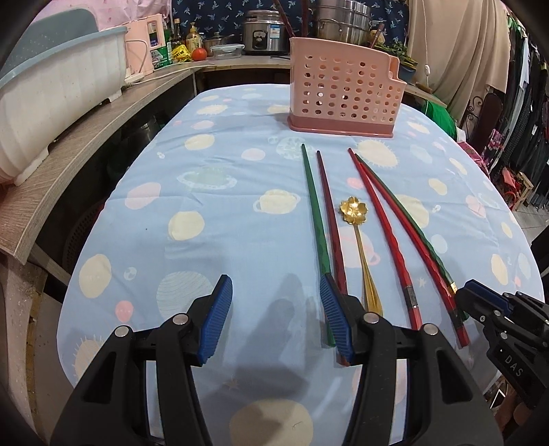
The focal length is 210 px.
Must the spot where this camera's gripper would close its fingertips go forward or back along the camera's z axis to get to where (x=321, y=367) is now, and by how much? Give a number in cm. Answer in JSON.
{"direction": "back", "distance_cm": 2.0}

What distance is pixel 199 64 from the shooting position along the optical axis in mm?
514

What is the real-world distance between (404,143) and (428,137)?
0.413ft

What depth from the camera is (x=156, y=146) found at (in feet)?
0.91

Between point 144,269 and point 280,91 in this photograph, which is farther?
point 280,91

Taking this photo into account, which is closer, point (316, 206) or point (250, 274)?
point (250, 274)

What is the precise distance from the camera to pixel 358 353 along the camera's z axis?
0.06m

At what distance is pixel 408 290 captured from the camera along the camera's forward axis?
13.8 cm

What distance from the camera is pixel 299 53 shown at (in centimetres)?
21.0

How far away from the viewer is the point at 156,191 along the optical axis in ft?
0.69

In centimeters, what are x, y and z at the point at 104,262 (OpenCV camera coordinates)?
(-16.4, 3.8, 15.1)

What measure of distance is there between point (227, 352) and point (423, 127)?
55.9 cm

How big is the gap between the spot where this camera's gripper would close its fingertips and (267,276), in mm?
24

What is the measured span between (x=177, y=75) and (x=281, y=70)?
426 mm

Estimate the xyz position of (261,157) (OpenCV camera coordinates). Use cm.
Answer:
(-1.6, -8.0, 25.0)

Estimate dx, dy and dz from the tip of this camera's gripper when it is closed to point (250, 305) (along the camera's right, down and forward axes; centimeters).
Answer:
(-1.6, 2.3, 0.8)

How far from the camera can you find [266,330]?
5.01 inches

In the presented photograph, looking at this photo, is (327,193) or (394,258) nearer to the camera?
(394,258)

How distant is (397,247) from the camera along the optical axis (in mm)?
166

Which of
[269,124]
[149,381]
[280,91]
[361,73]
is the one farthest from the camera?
[280,91]

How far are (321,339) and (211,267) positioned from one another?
3.80 inches

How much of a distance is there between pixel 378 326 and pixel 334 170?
0.653 ft

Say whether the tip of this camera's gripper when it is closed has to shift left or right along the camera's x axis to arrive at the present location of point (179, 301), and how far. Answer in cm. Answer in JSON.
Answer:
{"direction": "left", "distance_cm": 7.0}

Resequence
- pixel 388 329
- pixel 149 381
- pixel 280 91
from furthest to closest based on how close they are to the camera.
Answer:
pixel 280 91, pixel 149 381, pixel 388 329

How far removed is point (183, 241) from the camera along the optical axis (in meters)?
0.17

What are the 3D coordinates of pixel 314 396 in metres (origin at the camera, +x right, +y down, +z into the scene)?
(0.025, 0.109, 0.098)

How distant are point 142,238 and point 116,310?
2.86 inches
